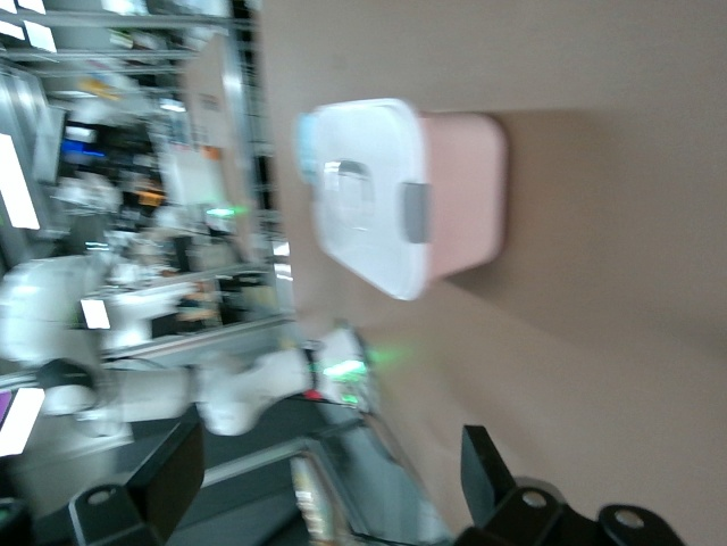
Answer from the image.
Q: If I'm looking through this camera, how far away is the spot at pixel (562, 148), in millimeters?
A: 469 millimeters.
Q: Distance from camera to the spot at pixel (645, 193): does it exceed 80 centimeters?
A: No.
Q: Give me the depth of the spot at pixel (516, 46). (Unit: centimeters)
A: 49.9 centimeters.
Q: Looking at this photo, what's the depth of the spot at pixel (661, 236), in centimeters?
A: 39.2 centimeters.
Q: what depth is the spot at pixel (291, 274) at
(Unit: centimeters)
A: 167.4 centimeters.
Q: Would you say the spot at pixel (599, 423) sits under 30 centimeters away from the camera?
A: No.
